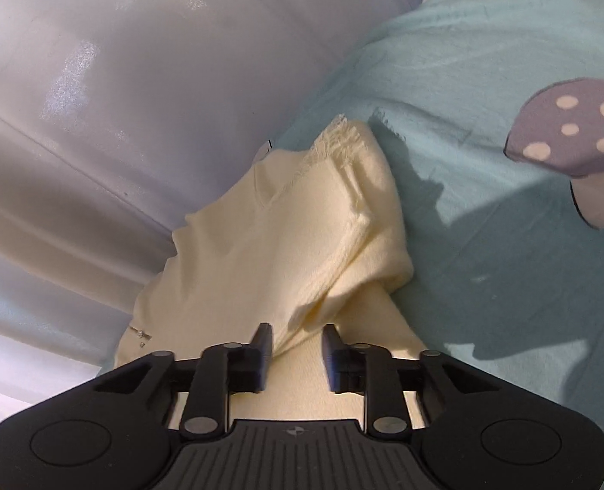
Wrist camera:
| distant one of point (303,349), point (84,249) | point (84,249) |
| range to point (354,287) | 0.15 m |
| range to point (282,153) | 0.27 m |
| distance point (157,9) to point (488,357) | 0.42 m |
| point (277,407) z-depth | 0.17 m |
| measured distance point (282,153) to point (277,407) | 0.20 m |
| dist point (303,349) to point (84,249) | 0.35 m |
